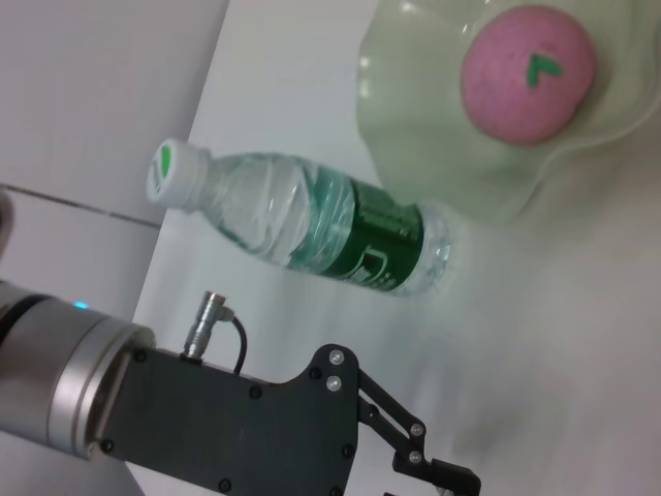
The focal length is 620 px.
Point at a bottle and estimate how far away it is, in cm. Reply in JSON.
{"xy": [310, 227], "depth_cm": 32.1}
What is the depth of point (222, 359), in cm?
57.6
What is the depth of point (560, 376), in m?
0.306
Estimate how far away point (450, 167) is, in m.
0.351
